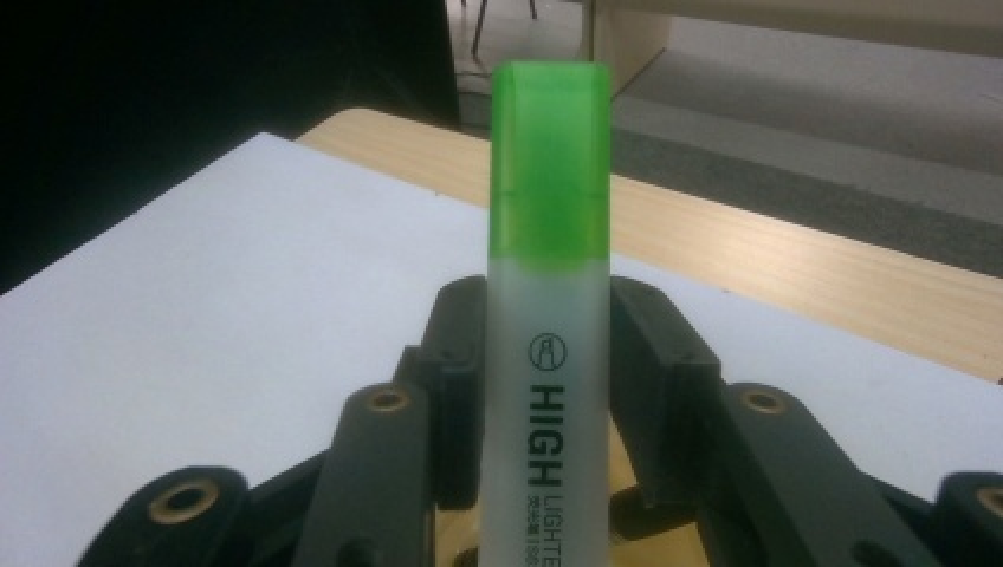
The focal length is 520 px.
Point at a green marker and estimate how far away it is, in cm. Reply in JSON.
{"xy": [545, 490], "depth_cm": 7.9}
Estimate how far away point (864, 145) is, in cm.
148.0
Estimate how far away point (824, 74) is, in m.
1.775
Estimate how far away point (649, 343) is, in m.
0.074
